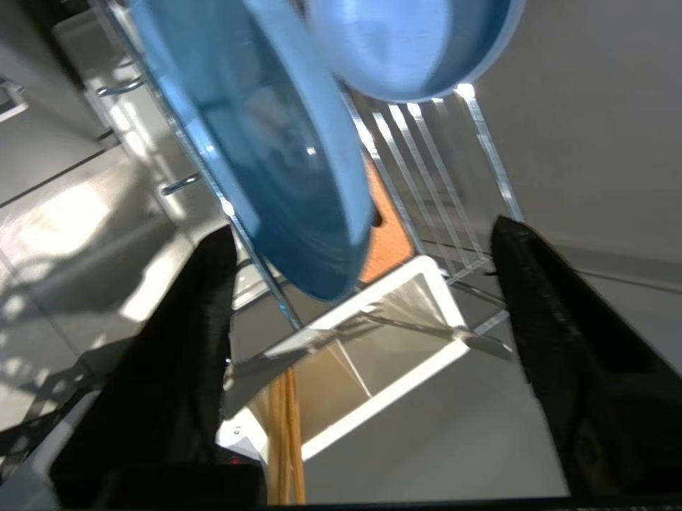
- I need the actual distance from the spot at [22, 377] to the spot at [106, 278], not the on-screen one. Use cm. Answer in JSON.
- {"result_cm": 21.1}
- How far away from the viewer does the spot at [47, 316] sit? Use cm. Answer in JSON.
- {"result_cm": 75.2}
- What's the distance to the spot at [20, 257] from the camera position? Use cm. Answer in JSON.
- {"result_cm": 73.6}
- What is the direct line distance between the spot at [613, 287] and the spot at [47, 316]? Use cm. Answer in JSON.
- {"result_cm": 80.6}
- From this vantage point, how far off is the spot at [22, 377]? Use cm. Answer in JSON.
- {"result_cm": 74.9}
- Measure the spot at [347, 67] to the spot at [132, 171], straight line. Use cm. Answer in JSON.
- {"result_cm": 59.2}
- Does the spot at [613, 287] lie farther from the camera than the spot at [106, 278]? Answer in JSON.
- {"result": false}
